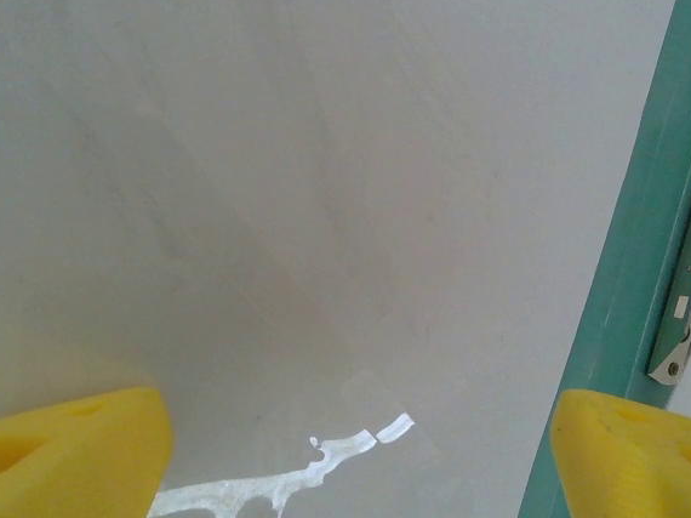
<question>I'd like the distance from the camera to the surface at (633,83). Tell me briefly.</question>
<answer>14.6 cm.</answer>
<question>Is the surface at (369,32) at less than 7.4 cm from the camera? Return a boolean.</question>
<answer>false</answer>
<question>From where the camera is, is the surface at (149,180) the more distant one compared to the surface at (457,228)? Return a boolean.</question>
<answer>false</answer>
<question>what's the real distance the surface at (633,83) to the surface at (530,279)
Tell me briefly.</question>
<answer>Estimated: 7.2 cm.</answer>
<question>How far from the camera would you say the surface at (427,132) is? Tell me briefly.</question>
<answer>11.2 cm from the camera.</answer>
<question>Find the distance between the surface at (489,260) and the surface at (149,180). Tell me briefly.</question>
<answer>roughly 8.6 cm</answer>
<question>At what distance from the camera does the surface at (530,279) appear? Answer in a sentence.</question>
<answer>That's 13.6 cm.</answer>
